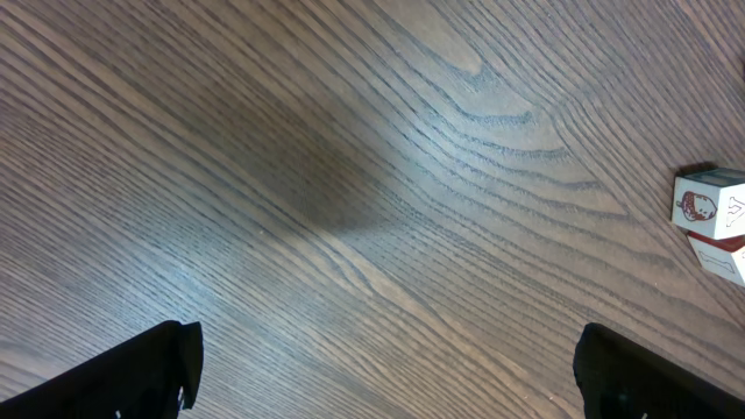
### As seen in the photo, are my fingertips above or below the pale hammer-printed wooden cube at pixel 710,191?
Below

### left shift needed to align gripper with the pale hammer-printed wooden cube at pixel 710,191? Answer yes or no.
No

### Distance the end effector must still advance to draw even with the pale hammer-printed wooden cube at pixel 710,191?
120 mm

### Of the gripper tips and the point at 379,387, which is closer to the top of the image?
The gripper tips

